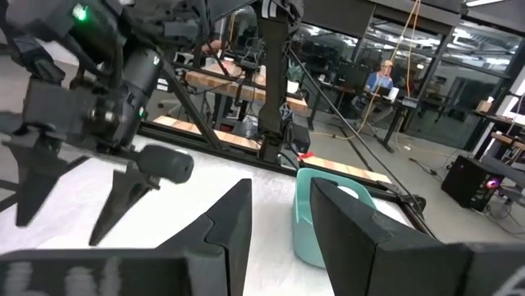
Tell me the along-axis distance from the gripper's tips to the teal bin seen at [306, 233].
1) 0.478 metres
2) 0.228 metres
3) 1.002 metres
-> 2
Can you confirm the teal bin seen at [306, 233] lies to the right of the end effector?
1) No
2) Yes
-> 2
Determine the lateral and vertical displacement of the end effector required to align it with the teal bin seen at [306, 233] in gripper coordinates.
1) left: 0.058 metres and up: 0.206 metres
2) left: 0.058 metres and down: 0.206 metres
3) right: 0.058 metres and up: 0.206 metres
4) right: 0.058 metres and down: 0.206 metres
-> 4
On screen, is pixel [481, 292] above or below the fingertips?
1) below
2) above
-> 1
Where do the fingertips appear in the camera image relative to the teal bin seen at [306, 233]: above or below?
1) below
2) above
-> 2
